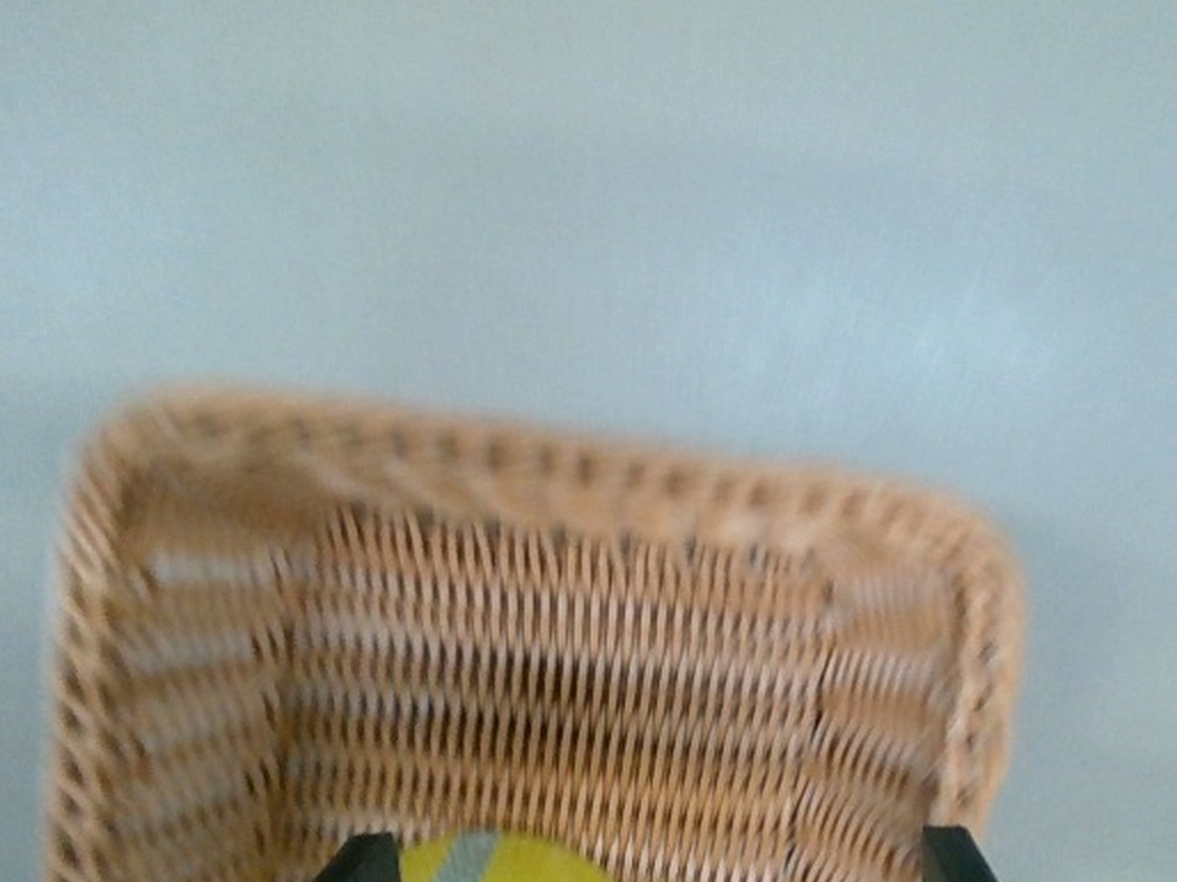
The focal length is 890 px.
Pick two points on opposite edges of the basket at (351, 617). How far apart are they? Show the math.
Physical size ≈ 24.5 cm
Opposite edges: (56, 703), (1002, 765)
Apparent size = √((1002 - 56)² + (765 - 703)²) = 948 px
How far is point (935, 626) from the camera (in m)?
0.243
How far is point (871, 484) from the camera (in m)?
0.225
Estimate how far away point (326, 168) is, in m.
0.268
